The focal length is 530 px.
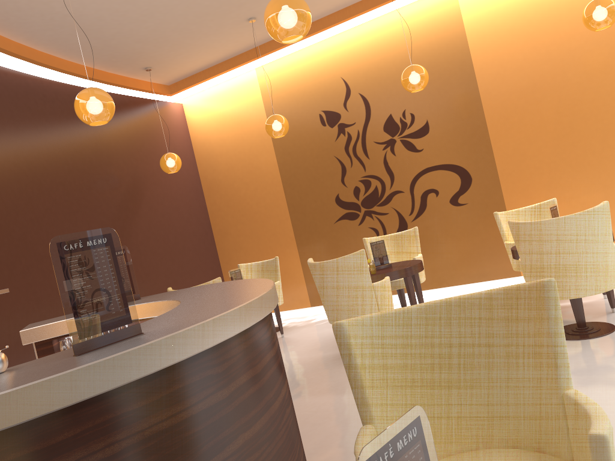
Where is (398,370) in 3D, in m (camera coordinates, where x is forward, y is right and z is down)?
(1.86, 0.32, 0.49)

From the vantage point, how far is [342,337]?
5.79 feet

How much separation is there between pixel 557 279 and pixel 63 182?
5.41 meters

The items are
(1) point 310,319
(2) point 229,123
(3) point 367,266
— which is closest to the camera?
(3) point 367,266

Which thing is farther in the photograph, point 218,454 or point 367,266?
point 367,266

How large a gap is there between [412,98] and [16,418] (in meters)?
6.49

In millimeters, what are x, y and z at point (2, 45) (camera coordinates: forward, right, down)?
(5532, -3166, -1918)

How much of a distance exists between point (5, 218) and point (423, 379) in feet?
16.3

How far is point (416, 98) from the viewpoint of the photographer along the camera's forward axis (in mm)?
7100

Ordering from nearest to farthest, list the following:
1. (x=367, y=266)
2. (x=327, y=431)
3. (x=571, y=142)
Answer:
(x=327, y=431) < (x=367, y=266) < (x=571, y=142)

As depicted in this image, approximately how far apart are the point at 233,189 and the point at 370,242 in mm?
3351

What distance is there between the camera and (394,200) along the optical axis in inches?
292

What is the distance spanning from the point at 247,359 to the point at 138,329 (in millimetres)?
471

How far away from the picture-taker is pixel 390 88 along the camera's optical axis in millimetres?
7249

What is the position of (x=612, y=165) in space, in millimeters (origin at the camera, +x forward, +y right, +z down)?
(6150, 3526, -752)

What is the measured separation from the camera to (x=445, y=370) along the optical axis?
74.0 inches

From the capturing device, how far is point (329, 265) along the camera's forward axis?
4.99m

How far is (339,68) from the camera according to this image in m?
7.55

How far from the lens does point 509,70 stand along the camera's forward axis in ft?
21.4

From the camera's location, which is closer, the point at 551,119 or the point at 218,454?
the point at 218,454

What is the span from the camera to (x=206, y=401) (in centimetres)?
193

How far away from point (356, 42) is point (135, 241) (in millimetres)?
4103

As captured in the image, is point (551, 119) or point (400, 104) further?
point (400, 104)
